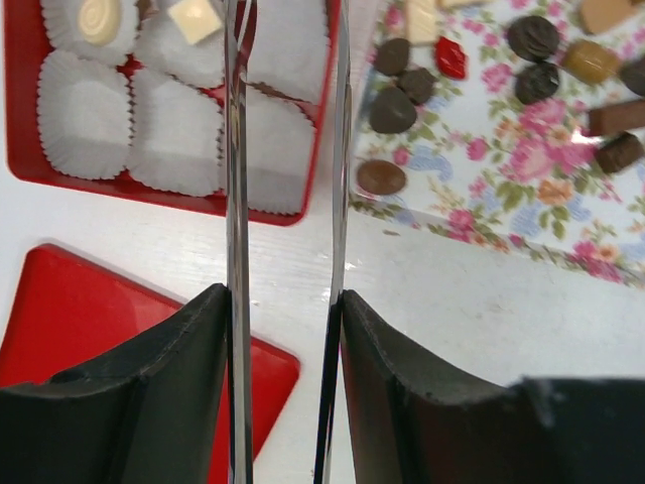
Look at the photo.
Should a hand pushing the chocolate at column 623, row 116 toward the gripper rest on its right side, camera's view?

yes

With the gripper at the image centre, which of its sides is more likely to bump the chocolate at column 623, row 116, left or right?

right

If you stood opposite the camera facing the lens, which side is the flowered tray at column 510, row 192 on, left or right?

left

If the robot turns its camera a little to the right, does the flowered tray at column 510, row 192 move toward the middle of the view?

yes

